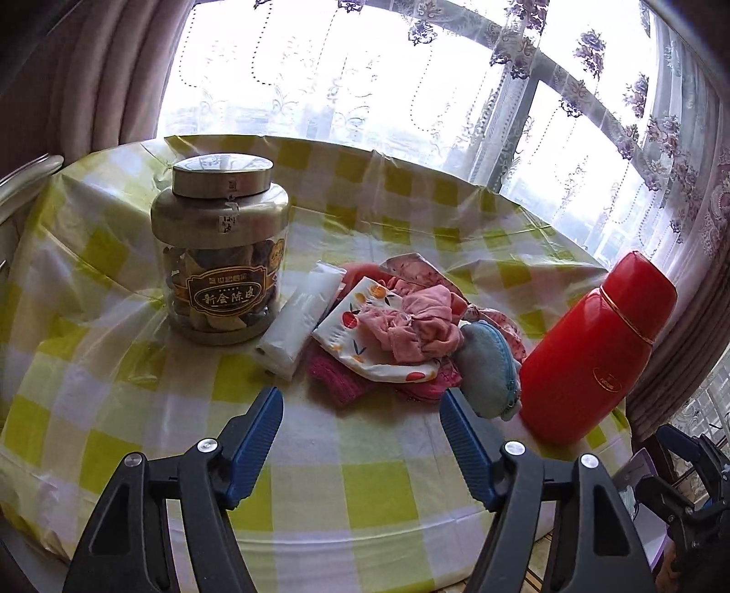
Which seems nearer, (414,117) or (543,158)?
(414,117)

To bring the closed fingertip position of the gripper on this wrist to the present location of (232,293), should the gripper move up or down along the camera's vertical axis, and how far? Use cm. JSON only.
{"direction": "up", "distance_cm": 5.4}

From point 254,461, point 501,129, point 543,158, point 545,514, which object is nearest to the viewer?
point 254,461

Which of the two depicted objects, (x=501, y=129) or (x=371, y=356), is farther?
(x=501, y=129)

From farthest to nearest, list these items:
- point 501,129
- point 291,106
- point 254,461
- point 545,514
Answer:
point 501,129 > point 291,106 > point 545,514 > point 254,461

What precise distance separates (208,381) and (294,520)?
0.470 ft

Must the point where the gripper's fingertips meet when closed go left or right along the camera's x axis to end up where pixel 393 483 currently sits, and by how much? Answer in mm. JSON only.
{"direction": "right", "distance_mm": 28}

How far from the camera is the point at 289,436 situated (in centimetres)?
21.2

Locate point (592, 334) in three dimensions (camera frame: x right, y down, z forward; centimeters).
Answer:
(22.8, 1.9, 20.6)

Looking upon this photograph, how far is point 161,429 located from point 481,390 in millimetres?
298

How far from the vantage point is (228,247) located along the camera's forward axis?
197 millimetres

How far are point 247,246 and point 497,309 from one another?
0.42 m

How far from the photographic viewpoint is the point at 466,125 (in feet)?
1.61

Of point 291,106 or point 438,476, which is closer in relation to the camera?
point 438,476

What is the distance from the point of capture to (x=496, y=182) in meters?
0.61

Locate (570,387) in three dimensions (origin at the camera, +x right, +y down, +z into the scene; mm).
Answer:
(215, 73, 221)

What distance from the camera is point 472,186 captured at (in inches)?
21.91

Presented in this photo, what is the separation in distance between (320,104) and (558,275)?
564 mm

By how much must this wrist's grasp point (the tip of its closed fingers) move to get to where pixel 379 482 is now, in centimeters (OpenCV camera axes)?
(1.6, 10.0, 6.8)

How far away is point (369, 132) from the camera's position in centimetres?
50.2

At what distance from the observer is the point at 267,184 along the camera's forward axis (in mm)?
218

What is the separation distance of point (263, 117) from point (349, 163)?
0.20 meters

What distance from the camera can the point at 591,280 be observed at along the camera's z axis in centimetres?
38.4

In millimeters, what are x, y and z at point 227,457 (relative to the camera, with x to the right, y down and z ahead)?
(-37, 40, 66)

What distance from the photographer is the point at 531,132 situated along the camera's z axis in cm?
51.1

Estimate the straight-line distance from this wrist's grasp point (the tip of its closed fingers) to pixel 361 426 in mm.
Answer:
123

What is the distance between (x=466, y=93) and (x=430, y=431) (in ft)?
2.11
